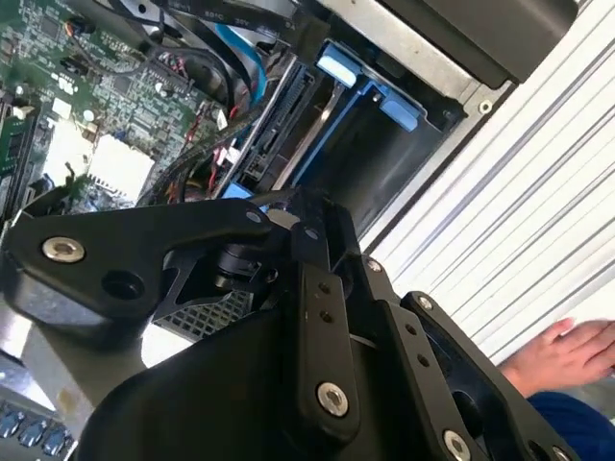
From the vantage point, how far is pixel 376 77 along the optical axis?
15.5 centimetres

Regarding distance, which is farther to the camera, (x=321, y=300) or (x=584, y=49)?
(x=584, y=49)

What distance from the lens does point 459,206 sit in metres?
0.345

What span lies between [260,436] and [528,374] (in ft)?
2.104

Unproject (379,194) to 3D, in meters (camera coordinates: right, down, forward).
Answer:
(0.037, -0.017, 0.192)

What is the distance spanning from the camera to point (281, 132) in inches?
6.71

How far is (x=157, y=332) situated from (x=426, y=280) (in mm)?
268

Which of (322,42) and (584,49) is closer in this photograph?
(322,42)

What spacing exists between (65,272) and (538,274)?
0.413 m

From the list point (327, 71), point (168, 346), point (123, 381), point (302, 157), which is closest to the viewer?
point (123, 381)

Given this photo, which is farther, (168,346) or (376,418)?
(168,346)

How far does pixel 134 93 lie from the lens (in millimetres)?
294

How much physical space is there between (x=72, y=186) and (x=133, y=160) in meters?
0.070

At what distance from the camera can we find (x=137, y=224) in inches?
3.38

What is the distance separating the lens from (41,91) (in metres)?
0.299

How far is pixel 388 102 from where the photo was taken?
15.1cm

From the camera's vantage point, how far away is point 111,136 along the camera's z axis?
0.309 meters

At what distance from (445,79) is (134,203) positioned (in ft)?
0.939

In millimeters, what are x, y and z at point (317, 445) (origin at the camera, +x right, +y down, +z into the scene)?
(2, 35, 60)

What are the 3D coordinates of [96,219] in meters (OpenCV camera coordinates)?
(-0.045, -0.002, 0.080)

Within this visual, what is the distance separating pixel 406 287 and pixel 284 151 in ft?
0.869

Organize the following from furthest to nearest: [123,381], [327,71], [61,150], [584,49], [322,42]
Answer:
[61,150] → [584,49] → [327,71] → [322,42] → [123,381]

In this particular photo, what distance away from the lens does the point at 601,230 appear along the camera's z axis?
0.345m
